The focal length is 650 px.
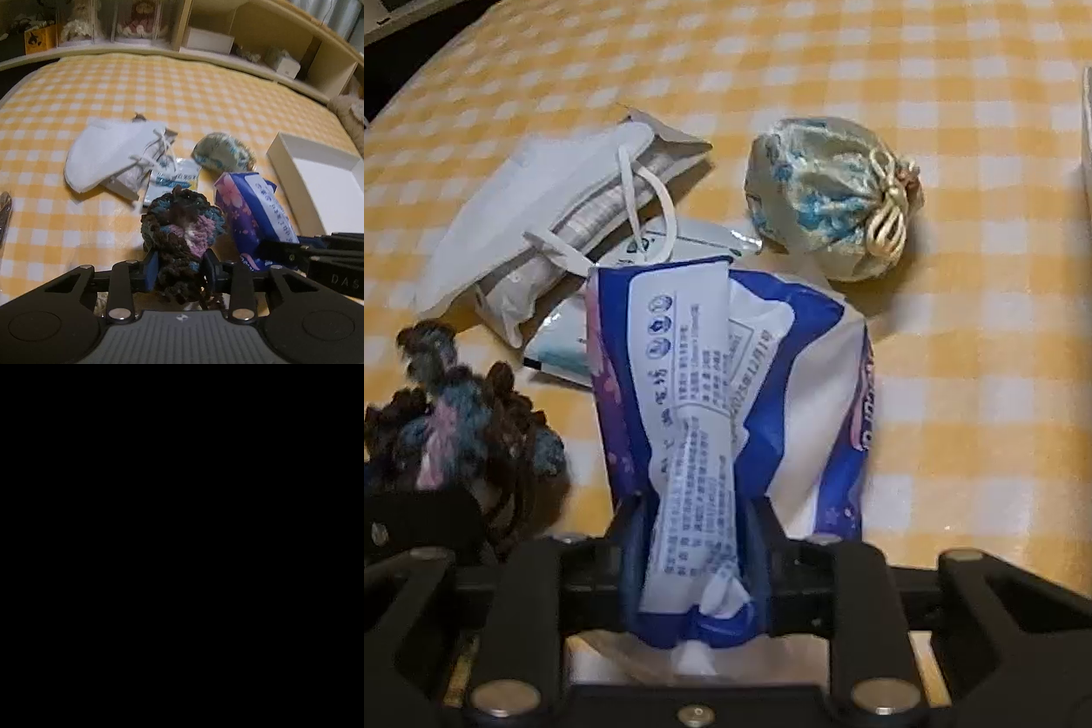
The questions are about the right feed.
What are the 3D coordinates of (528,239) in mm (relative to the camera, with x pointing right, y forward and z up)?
(-94, 292, 58)

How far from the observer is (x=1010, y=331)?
0.227 metres

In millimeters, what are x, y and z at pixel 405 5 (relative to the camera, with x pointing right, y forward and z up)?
(-460, 745, 516)

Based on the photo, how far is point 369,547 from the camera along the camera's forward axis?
12.4 cm

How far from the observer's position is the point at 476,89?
1.490ft

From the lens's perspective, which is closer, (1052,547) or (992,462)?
(1052,547)

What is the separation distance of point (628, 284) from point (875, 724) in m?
0.121

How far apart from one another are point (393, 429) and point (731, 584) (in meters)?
0.129

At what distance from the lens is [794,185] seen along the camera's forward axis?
225mm

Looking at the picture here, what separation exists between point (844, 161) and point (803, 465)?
0.130 m

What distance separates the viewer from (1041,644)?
6.2cm

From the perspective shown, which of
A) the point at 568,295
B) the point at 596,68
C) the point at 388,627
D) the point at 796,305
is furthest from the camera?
the point at 596,68

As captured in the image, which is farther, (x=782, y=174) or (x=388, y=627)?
(x=782, y=174)

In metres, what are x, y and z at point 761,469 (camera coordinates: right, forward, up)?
(0.007, 0.143, -0.023)

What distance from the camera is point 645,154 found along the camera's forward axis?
0.302 m

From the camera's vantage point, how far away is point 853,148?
0.234m

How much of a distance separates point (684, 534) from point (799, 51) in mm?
323

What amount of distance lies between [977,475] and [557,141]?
0.282 m

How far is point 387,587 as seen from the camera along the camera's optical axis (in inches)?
2.99

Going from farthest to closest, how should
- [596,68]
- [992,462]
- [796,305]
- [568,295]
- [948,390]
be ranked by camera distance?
[596,68]
[568,295]
[948,390]
[992,462]
[796,305]

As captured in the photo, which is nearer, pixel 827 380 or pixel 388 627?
pixel 388 627

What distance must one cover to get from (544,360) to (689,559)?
169 mm

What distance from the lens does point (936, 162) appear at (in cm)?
28.2
